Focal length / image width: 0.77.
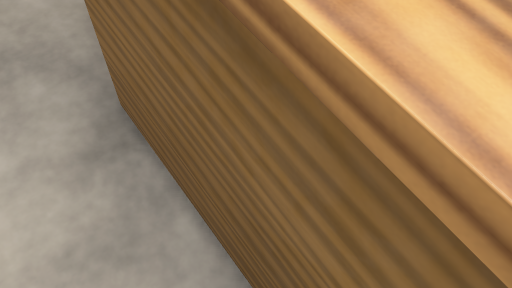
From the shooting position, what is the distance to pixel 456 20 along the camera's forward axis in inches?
9.60

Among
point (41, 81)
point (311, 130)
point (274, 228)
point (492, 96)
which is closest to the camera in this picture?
point (492, 96)

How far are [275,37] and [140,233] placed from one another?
89.4 centimetres

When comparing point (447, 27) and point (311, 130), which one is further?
point (311, 130)

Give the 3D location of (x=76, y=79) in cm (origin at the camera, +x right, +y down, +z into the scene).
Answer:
(-58.6, -21.0, 129.0)

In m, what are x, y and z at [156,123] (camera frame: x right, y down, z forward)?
(-0.237, -0.049, 0.943)

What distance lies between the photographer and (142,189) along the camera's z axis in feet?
3.64

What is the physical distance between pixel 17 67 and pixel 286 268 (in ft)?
3.74

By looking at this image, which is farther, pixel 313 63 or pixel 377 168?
pixel 377 168

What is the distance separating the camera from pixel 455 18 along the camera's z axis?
0.803 feet

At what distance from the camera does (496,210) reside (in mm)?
190

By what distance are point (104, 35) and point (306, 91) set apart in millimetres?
729

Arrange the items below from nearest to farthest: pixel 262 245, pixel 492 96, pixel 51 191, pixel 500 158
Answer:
pixel 500 158 < pixel 492 96 < pixel 262 245 < pixel 51 191

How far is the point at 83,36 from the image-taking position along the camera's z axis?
139.0 centimetres

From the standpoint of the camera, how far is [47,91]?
1.26 m

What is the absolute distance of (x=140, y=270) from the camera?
99.7 centimetres

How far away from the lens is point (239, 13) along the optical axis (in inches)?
11.53

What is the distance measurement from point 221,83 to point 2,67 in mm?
1132

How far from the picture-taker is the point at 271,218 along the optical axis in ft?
1.97

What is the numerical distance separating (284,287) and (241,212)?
0.17 meters

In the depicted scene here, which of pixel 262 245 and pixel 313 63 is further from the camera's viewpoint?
pixel 262 245

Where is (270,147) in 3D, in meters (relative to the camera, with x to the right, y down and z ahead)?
(0.017, 0.004, 0.470)

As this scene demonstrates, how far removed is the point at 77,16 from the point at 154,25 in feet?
3.35
